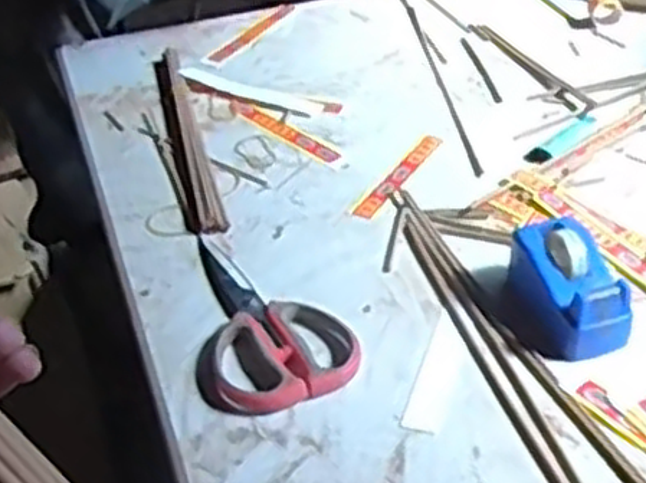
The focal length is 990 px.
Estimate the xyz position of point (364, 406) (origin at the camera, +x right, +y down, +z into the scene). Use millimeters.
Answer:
(27, 107, 637)

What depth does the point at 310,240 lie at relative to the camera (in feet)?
2.592

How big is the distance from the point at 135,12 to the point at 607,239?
78.7 centimetres

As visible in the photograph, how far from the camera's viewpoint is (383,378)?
65.6 centimetres

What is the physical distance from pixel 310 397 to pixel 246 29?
0.566 metres

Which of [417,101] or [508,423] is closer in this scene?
[508,423]

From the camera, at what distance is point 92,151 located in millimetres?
902

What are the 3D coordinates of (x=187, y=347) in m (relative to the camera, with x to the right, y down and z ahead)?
(-0.095, 0.075, 0.698)

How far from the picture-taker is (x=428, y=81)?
98.1cm

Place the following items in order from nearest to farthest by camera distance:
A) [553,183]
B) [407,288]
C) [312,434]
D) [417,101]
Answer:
[312,434] < [407,288] < [553,183] < [417,101]

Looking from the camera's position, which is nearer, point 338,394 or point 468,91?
point 338,394

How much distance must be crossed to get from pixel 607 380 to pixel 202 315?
0.289 m

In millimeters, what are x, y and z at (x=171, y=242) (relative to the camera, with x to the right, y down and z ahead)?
(-120, 1, 794)

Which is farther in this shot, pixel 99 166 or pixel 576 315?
pixel 99 166

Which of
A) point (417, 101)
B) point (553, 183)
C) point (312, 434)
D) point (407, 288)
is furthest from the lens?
point (417, 101)

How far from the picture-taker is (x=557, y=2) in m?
1.108

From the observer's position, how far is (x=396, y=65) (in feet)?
3.305

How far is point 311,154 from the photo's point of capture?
0.887m

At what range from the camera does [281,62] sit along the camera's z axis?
103.1 cm

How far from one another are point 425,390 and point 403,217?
193 millimetres

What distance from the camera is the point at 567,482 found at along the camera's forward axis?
0.581 meters

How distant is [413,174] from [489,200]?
0.250 feet

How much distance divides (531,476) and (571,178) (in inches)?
12.69
